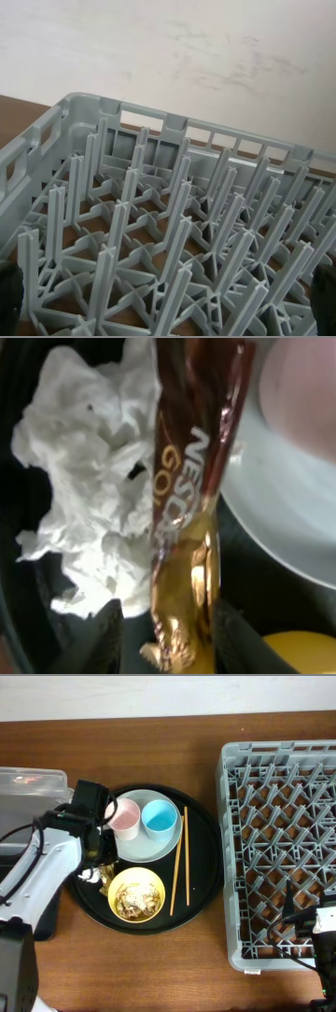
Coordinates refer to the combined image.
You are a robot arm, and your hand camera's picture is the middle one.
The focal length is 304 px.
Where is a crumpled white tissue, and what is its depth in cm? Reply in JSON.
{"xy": [86, 478], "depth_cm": 11.2}
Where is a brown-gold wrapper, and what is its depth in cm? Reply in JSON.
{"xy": [189, 498], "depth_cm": 9.5}
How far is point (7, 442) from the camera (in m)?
0.129
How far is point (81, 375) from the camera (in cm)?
11.4
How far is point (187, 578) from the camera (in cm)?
12.1
